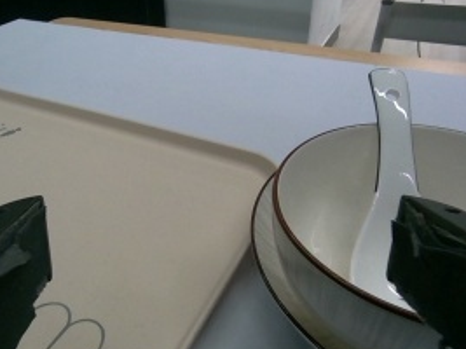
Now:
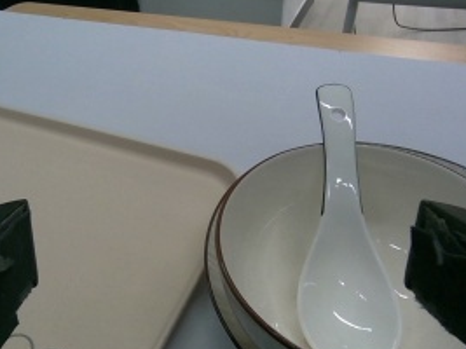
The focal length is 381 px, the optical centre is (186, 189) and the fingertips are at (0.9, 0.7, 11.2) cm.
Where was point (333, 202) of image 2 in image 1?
[387, 185]
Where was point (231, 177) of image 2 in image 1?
[269, 170]
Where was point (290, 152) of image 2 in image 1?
[343, 130]
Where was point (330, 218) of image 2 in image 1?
[384, 199]
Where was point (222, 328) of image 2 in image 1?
[272, 301]
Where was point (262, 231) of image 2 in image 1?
[312, 209]
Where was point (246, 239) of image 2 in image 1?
[299, 216]
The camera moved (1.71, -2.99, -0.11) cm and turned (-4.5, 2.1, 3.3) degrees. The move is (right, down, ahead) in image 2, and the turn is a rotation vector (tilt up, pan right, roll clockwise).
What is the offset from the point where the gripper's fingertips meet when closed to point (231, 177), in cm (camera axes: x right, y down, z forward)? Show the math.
Same point in image 1: (269, 170)
Lens distortion: small
Without the rotation = (269, 170) rotated by (4.5, -2.1, -3.3) degrees = (253, 136)
Parallax in y = 136 - 177 = -41 px
Pixels from centre = 136 - 189 = -53 px
Depth = (focal length * move down - pixels from centre * move ahead) / parallax = (381 * (-2.99) - (-53) * (-0.11)) / (-41) = (-1139.19 - 5.83) / (-41) = -1145.02 / (-41) = 27.9 cm
Right of the camera = (x - centre x) * depth / focal length = (231 - 186) * 27.9 / 381 = 3.3 cm
Down from the camera = (y - centre y) * depth / focal length = (177 - 189) * 27.9 / 381 = -0.9 cm
From the fingertips = (right, down, depth) - fingertips = (3.3, -0.9, 27.9) - (0.9, 0.7, 11.2) = (2.4, -1.6, 16.7) cm
Between the fingers? no
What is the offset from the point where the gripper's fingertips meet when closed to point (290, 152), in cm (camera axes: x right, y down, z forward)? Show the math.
Same point in image 1: (343, 130)
Lens distortion: small
Without the rotation = (343, 130) rotated by (4.5, -2.1, -3.3) degrees = (325, 91)
Parallax in y = 91 - 152 = -61 px
Pixels from centre = 91 - 189 = -98 px
Depth = (focal length * move down - pixels from centre * move ahead) / parallax = (381 * (-2.99) - (-98) * (-0.11)) / (-61) = (-1139.19 - 10.78) / (-61) = -1149.97 / (-61) = 18.9 cm
Right of the camera = (x - centre x) * depth / focal length = (290 - 186) * 18.9 / 381 = 5.2 cm
Down from the camera = (y - centre y) * depth / focal length = (152 - 189) * 18.9 / 381 = -1.8 cm
From the fingertips = (right, down, depth) - fingertips = (5.2, -1.8, 18.9) - (0.9, 0.7, 11.2) = (4.3, -2.5, 7.7) cm
Between the fingers? no
